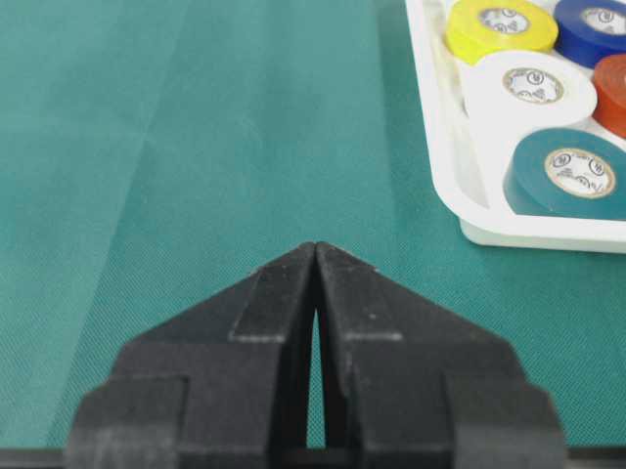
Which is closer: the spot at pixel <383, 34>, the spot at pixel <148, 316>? spot at pixel <148, 316>
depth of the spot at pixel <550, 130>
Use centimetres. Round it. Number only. 32
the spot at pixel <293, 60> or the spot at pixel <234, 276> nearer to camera spot at pixel <234, 276>
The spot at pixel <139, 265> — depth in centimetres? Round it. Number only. 31
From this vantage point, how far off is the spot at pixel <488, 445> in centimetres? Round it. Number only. 8
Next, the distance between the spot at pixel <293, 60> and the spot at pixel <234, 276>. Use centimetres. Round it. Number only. 18
